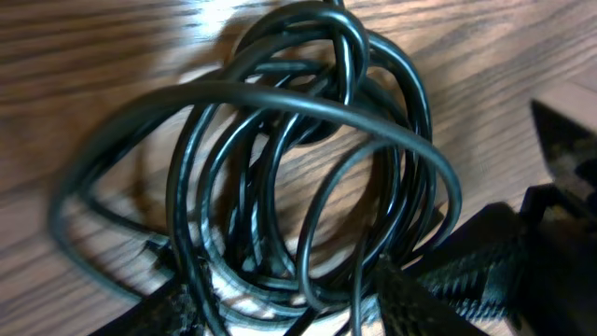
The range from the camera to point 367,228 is 16 cm.
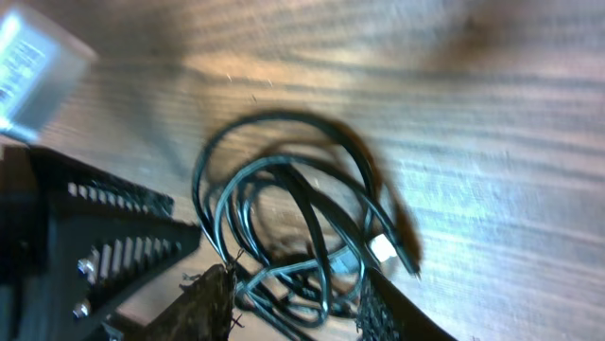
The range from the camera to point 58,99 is 12 cm.
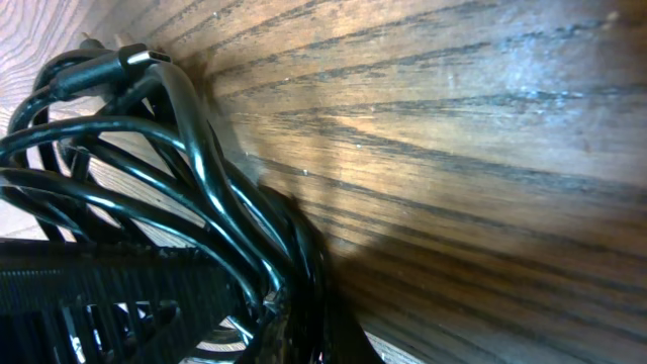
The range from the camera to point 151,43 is 11 cm.
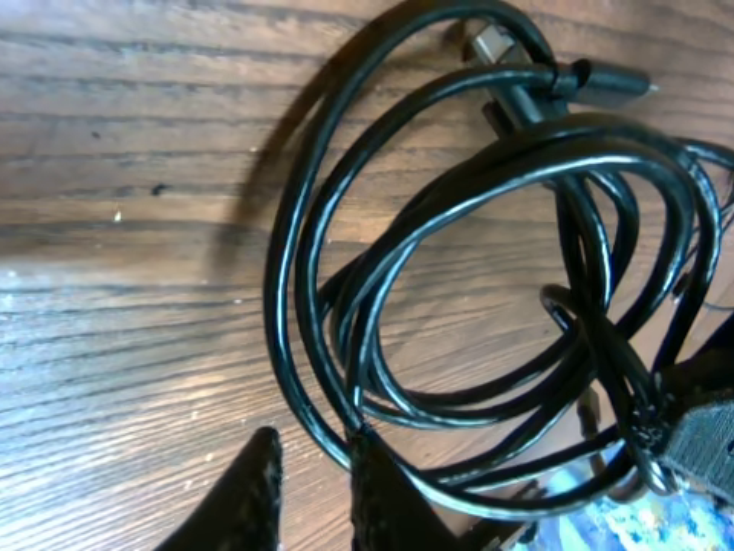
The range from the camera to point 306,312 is 11 cm.
